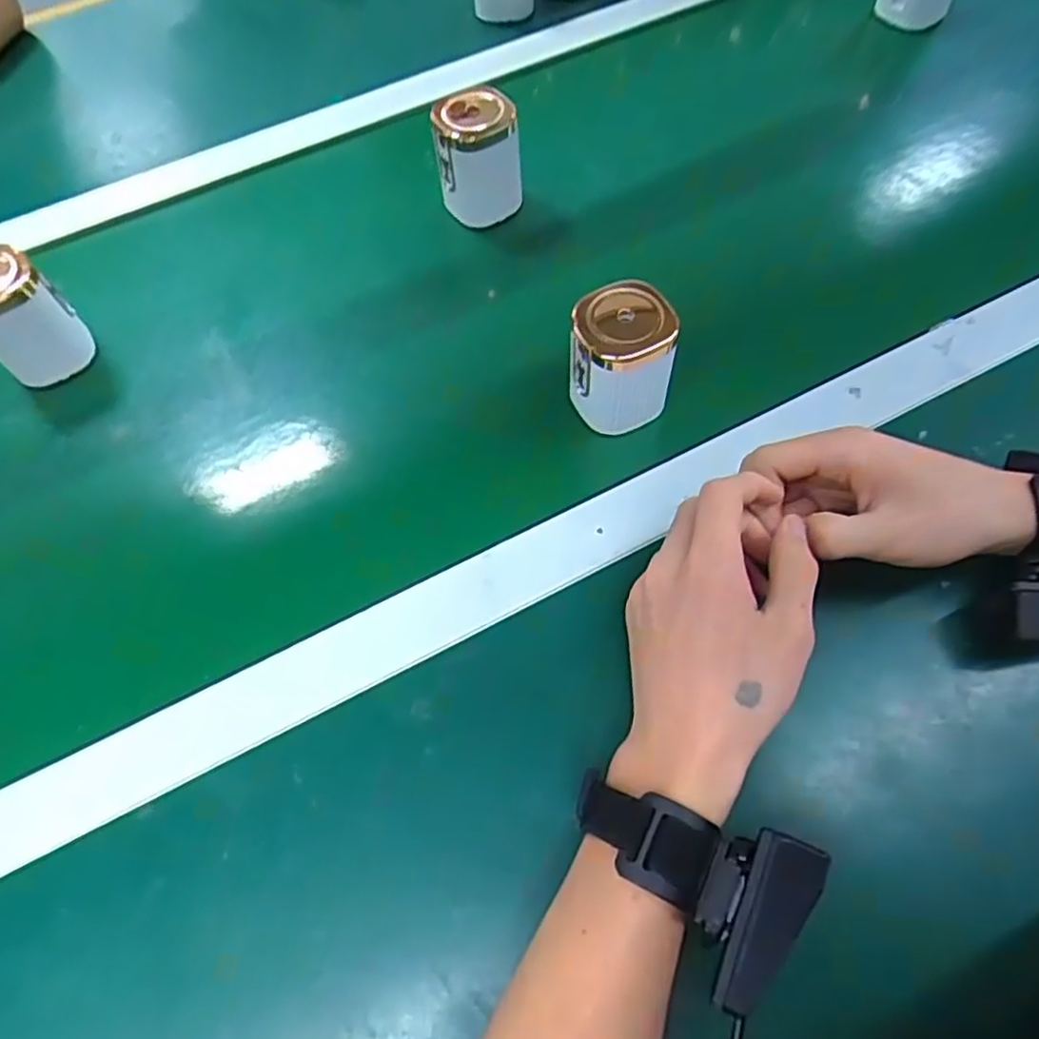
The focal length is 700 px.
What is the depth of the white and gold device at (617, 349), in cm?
42.1
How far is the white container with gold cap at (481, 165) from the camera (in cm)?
52.5
